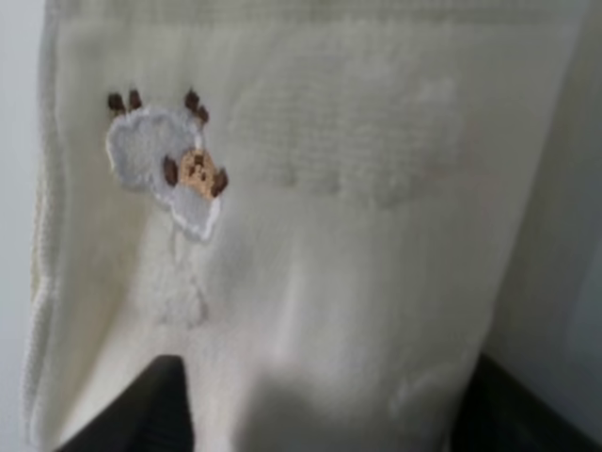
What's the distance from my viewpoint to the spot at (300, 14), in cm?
approx. 10.5 cm

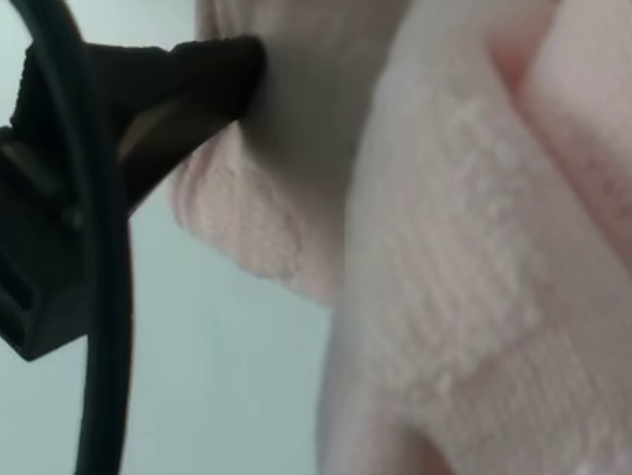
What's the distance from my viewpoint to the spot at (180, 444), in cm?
approx. 32.0 cm

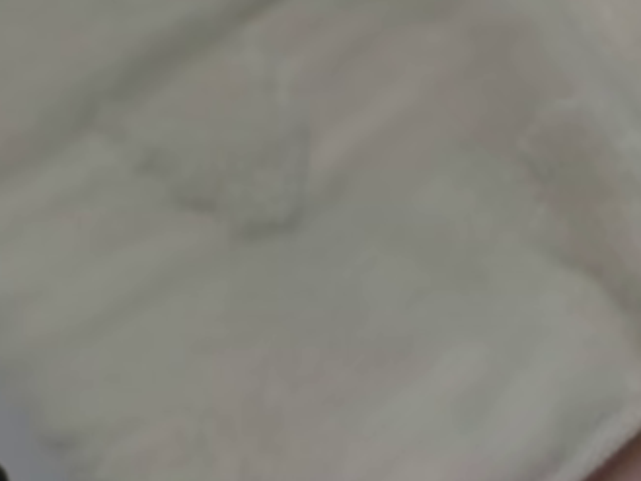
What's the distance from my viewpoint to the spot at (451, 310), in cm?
approx. 21.3 cm

